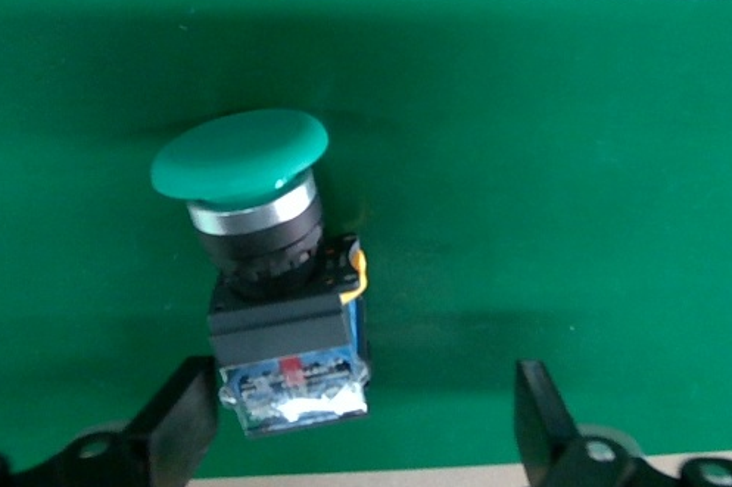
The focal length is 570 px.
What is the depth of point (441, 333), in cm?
16.7
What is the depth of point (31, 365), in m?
0.160
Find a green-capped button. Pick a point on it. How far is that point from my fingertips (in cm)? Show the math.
Where the fingertips would meet: pixel (371, 378), depth: about 16.4 cm
Green-capped button: pixel (236, 161), depth: about 12.6 cm
Ahead = object depth - fingertip depth = 12.6 - 16.4 = -3.8 cm
Right of the fingertips: about -2.7 cm
Down from the fingertips: about -6.2 cm
Straight-line distance = sqrt(ahead^2 + right^2 + down^2) = sqrt((-3.8)^2 + (-2.7)^2 + (-6.2)^2) = 7.8 cm
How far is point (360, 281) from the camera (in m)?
0.136
